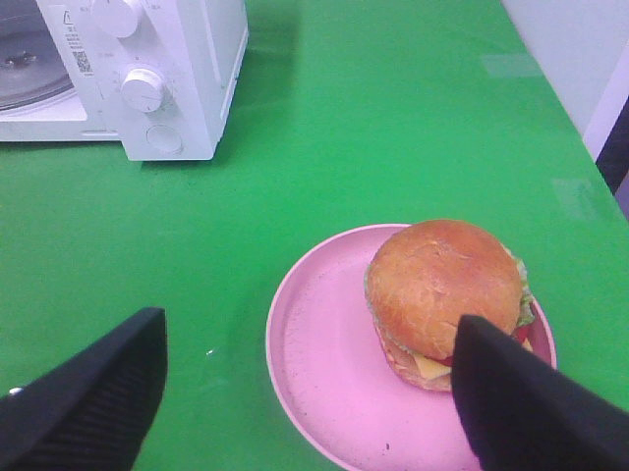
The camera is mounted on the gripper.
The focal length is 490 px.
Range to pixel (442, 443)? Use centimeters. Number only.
32.8

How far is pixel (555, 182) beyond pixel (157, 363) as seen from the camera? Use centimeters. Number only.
39.8

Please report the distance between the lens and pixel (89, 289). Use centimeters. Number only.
43.6

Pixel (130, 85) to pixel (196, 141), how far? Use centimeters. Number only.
8.9

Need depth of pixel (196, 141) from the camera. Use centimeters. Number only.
51.5

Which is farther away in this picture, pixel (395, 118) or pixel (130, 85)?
pixel (395, 118)

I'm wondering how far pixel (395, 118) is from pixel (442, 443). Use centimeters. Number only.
37.8

